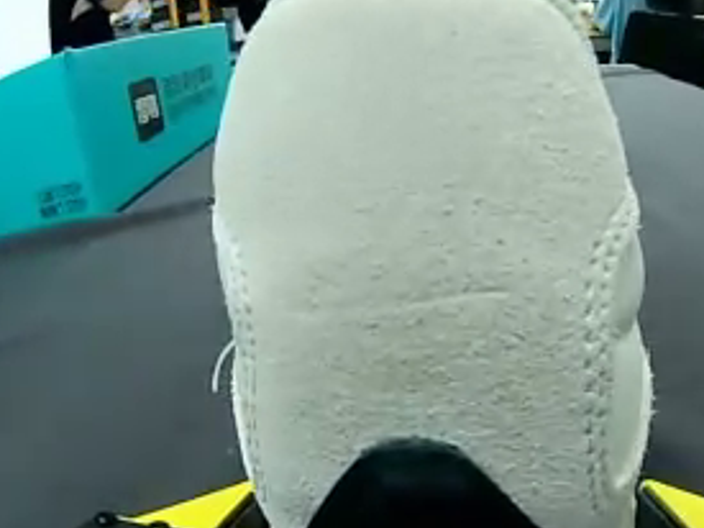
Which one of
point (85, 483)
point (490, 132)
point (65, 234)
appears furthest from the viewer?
point (65, 234)

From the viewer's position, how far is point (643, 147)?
0.381 meters

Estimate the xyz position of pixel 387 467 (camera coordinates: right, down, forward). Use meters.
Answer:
(0.004, 0.024, 0.061)

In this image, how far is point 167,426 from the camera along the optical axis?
175 mm

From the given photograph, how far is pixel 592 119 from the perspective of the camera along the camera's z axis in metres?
0.054

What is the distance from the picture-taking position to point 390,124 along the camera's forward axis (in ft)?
0.185

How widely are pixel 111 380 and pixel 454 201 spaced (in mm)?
194

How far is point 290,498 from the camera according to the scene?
0.069 metres

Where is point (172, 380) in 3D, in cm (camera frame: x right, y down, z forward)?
(-7.1, 4.4, 19.9)

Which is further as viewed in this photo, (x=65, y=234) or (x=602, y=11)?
(x=602, y=11)

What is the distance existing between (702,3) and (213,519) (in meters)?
2.224

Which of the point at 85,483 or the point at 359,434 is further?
the point at 85,483

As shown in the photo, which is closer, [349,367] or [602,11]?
[349,367]

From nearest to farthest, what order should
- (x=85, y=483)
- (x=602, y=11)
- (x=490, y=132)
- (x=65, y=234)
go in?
1. (x=490, y=132)
2. (x=85, y=483)
3. (x=65, y=234)
4. (x=602, y=11)

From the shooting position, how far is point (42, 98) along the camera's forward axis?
1.195 feet

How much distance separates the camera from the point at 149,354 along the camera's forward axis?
0.218 m

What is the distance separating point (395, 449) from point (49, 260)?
1.199ft

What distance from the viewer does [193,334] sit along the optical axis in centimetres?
22.8

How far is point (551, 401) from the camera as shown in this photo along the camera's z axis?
0.059 metres

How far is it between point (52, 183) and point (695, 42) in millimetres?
2131

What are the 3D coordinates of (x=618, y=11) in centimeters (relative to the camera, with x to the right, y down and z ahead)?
(107.8, -110.0, 191.9)

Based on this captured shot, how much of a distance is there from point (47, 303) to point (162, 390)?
145 mm

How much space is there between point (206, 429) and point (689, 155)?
0.386 metres
